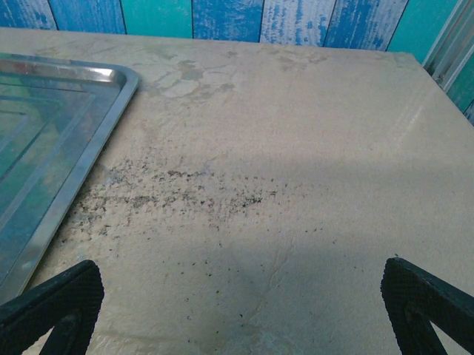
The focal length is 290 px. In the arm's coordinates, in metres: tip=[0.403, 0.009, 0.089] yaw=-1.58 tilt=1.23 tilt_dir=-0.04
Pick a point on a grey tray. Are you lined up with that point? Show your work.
Grey tray: pixel (44, 119)
Where the gripper would land if lowered vertically: (228, 339)
Error right in the image ~ -0.176 m
Error up in the image ~ 0.177 m
Image right, in the arm's axes = (cos(yaw), sin(yaw)) = (cos(-1.58), sin(-1.58)) = (-0.009, -1.000)
Image up, in the arm's axes = (-sin(yaw), cos(yaw)) = (1.000, -0.009)
Move = error right * image right + error up * image up = -0.176 * (-0.009, -1.000) + 0.177 * (1.000, -0.009) = (0.179, 0.174) m
Goal = tip + move = (0.403, 0.009) + (0.179, 0.174) = (0.582, 0.183) m
Distance to move = sqrt(0.179**2 + 0.174**2) = 0.250 m
Lined up (within 0.02 m)? 0.250 >= 0.02, so no
